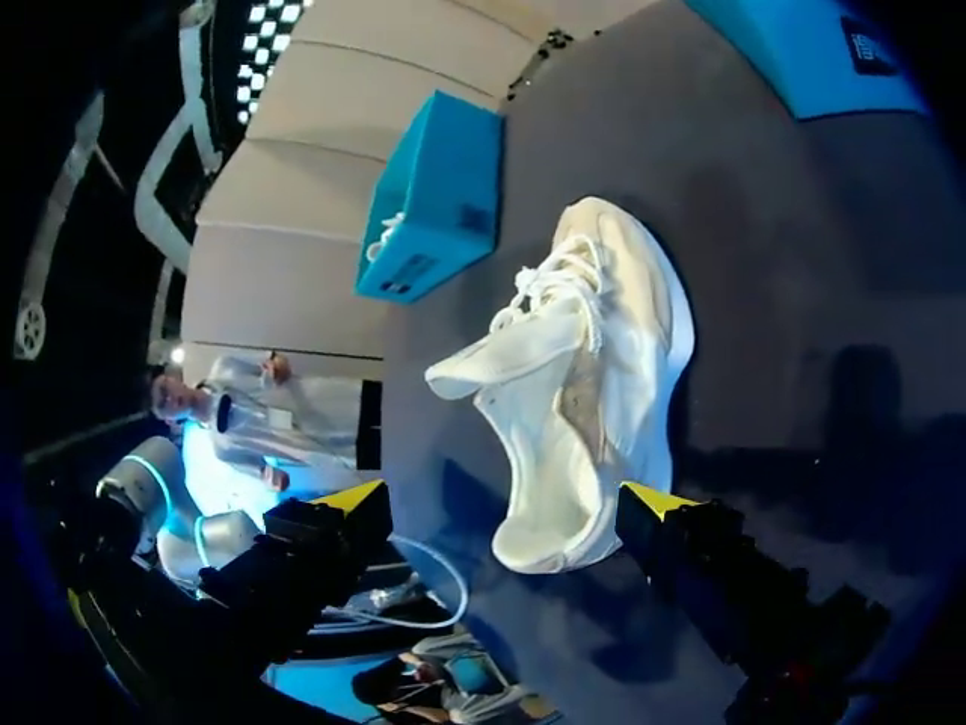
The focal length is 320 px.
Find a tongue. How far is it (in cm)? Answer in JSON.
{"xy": [535, 340], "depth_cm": 15.8}
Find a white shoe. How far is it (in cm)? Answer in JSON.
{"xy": [571, 376], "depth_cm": 16.0}
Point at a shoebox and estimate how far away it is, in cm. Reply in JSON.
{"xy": [430, 225], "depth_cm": 37.3}
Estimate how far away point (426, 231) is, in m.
0.377
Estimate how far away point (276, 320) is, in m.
1.456
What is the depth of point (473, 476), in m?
0.442
